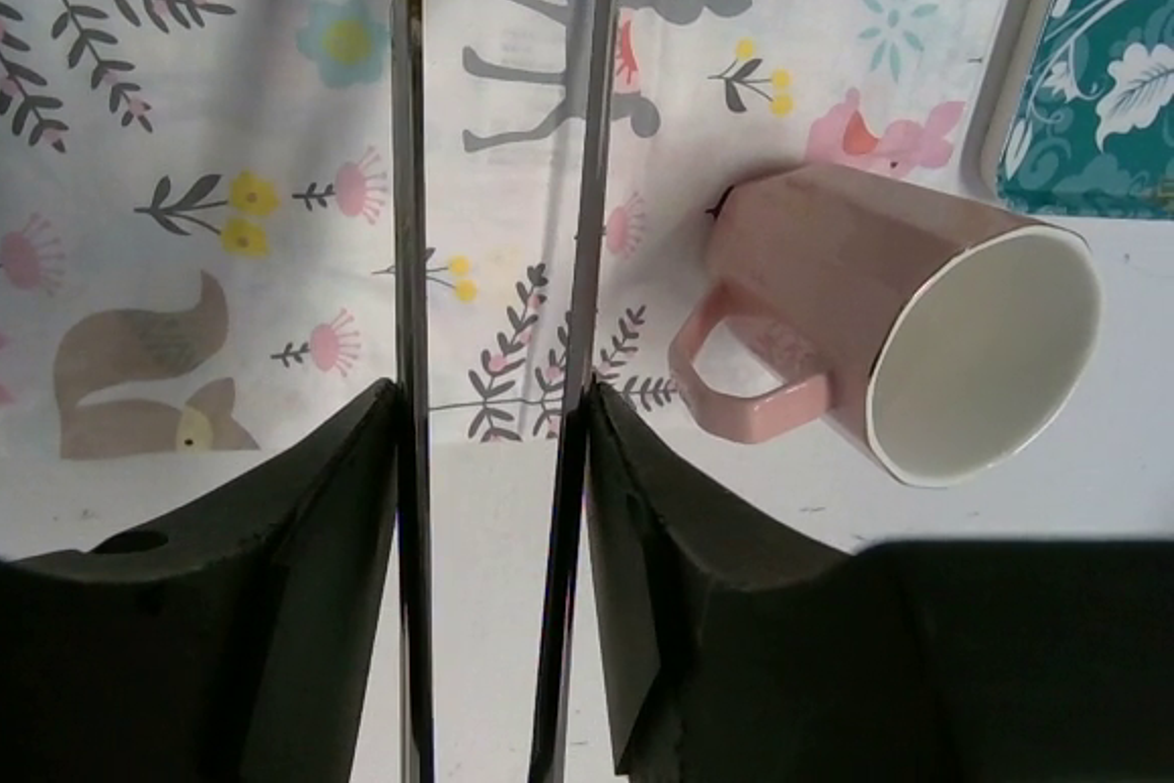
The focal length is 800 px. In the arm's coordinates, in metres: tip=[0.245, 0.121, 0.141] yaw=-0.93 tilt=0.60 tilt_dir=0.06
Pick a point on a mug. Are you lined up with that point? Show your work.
Mug: at (915, 315)
Where the gripper would land, going straight down: (370, 213)
Gap right in the image ≈ 0.121 m
Gap up in the image ≈ -0.007 m
Image right, in the arm's axes = (cos(yaw), sin(yaw)) = (cos(-0.93), sin(-0.93)) = (0.598, -0.802)
Image up, in the arm's axes = (-sin(yaw), cos(yaw)) = (0.802, 0.598)
Move = gap right · image right + gap up · image up = 0.121 · (0.598, -0.802) + (-0.007) · (0.802, 0.598) = (0.067, -0.101) m
New position = tip + move = (0.245, 0.121) + (0.067, -0.101) = (0.312, 0.020) m
Distance to move = √(0.067² + (-0.101)²) = 0.121 m
Lined up (within 0.02 m)? 0.121 ≥ 0.02, so no
